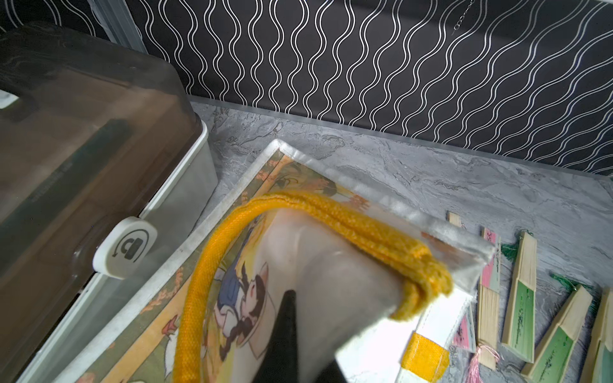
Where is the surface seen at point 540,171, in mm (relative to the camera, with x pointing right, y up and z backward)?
(578, 21, -517)

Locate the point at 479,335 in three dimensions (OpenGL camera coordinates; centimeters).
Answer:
(26.8, -21.9, -32.3)

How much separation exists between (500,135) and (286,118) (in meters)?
0.511

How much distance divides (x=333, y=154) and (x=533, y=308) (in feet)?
1.349

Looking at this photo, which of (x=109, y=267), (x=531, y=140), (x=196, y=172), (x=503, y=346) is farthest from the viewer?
(x=531, y=140)

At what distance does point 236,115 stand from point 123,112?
1.000ft

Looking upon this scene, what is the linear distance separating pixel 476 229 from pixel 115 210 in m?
0.558

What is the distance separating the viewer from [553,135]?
49.0cm

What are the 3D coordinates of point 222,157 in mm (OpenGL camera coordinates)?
(-159, 44, -426)

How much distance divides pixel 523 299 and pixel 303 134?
18.64 inches

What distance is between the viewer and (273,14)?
37.5 centimetres

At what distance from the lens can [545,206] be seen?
18.26 inches

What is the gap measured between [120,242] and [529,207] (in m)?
0.702

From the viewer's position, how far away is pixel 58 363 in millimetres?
186

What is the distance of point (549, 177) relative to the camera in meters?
0.509

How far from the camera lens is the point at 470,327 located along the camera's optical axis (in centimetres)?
32.7

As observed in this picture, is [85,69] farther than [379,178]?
No

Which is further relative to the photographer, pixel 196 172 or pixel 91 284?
pixel 196 172

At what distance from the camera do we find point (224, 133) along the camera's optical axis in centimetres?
45.6

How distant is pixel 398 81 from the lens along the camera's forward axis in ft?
1.442

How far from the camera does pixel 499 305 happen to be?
0.348m

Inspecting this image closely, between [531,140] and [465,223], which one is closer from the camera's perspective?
[465,223]

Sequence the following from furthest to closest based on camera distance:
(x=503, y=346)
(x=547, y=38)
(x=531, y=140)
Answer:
(x=531, y=140) > (x=547, y=38) > (x=503, y=346)
